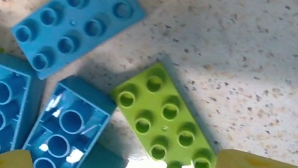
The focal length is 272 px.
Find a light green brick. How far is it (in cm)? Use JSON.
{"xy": [163, 126], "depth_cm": 14.2}
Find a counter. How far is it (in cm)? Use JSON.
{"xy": [271, 32], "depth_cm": 13.5}
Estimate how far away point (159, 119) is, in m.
0.142
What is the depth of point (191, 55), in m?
0.144
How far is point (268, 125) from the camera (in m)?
0.141
